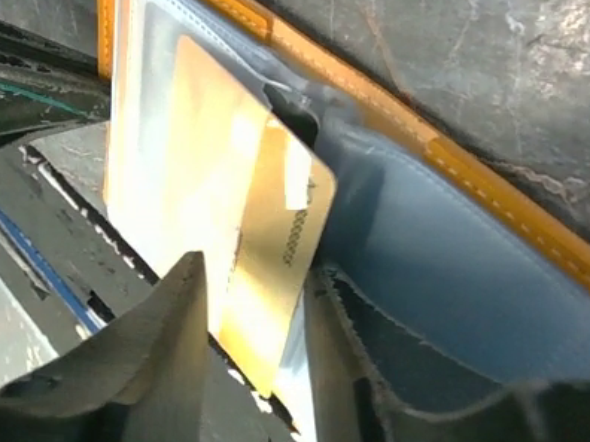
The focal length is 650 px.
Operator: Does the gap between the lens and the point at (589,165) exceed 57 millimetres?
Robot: Yes.
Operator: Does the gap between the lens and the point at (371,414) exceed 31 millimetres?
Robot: Yes.
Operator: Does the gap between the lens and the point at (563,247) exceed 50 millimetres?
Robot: Yes.
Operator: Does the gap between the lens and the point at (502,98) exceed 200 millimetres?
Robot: No.
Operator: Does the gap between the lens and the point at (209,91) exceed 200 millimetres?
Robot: No.
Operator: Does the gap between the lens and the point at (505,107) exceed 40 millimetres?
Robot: Yes.
